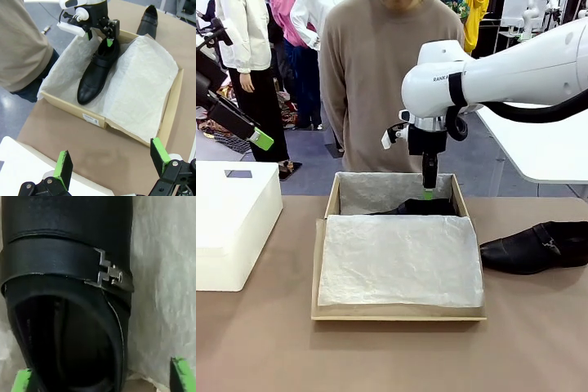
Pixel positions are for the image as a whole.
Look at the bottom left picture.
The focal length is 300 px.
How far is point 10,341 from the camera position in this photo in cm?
21.2

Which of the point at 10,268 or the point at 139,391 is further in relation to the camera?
the point at 139,391

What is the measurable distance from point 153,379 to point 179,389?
0.14 meters

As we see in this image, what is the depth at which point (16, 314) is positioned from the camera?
0.17 metres

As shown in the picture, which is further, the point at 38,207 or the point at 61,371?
the point at 61,371

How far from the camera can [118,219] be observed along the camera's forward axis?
19.4cm

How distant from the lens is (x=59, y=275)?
0.548ft

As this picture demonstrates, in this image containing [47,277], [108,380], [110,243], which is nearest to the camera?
[47,277]

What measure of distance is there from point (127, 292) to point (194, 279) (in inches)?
1.78

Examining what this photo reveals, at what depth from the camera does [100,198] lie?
18.4 centimetres

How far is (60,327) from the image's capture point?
203 mm

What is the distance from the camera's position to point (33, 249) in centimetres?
16.8

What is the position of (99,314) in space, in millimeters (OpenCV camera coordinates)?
(1, 12, 173)

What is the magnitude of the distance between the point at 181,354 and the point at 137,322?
0.05 metres

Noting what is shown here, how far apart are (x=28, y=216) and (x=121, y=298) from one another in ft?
0.26

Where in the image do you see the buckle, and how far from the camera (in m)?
(109, 271), 0.180 m

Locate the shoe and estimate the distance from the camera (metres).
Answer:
(64, 237), 0.172 metres

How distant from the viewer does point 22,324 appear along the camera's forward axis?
17.9cm

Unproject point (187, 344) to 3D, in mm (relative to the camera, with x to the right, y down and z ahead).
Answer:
(60, 34, 191)
